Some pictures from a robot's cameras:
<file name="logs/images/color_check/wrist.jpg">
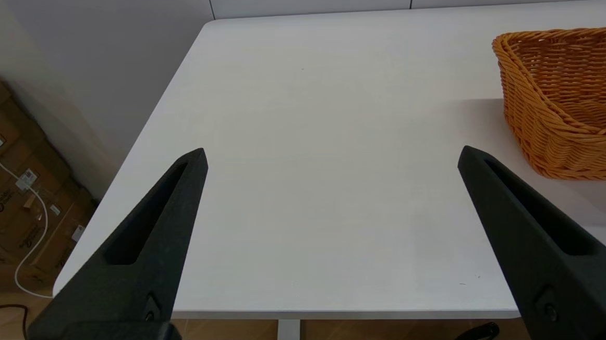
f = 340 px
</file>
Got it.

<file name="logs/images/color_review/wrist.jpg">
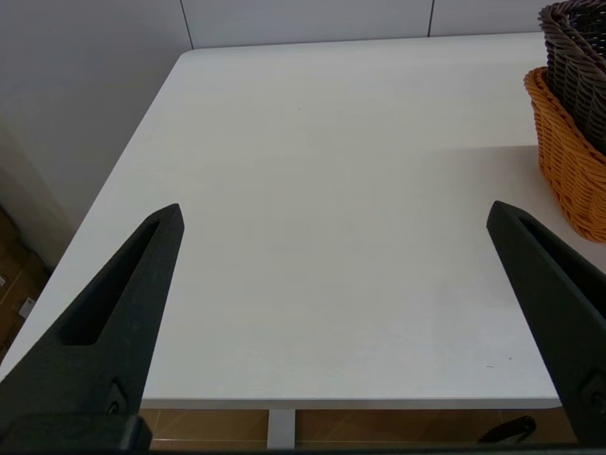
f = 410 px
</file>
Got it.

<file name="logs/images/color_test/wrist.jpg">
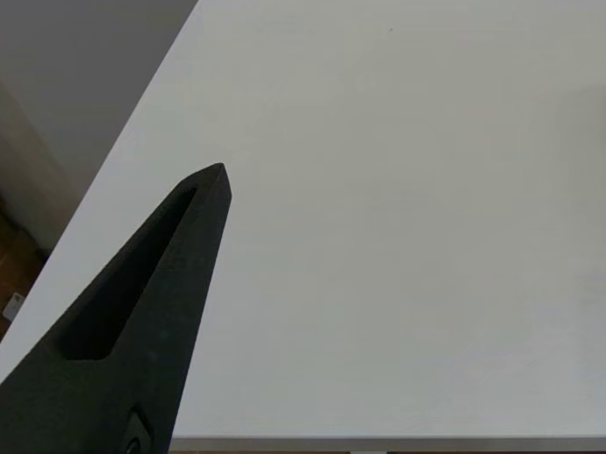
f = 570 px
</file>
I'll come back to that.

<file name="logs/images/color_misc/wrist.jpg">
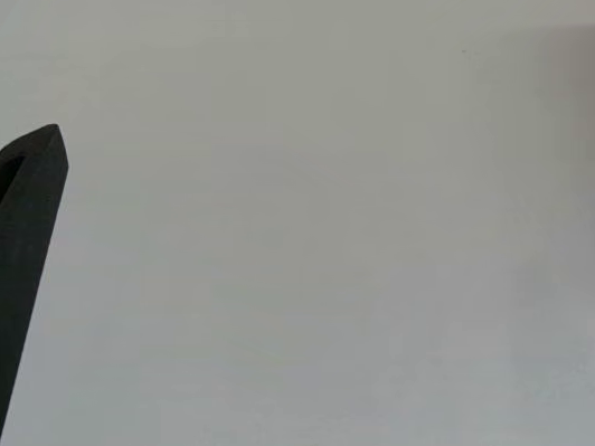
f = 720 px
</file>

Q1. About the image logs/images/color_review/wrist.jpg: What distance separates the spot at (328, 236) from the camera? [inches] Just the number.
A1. 14.9

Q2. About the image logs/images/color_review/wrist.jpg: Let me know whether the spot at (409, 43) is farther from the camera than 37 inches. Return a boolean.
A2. false

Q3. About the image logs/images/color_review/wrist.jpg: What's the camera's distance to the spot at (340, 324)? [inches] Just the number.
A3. 12.3

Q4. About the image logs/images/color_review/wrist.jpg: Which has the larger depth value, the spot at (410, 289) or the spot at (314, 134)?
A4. spot at (314, 134)

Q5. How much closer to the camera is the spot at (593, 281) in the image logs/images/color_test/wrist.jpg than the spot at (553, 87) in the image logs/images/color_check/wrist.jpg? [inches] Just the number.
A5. 4.8

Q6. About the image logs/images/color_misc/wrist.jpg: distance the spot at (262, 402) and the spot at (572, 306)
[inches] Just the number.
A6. 5.6

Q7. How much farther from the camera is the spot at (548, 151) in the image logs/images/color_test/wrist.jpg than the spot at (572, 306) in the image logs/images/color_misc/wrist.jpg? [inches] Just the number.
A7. 2.3

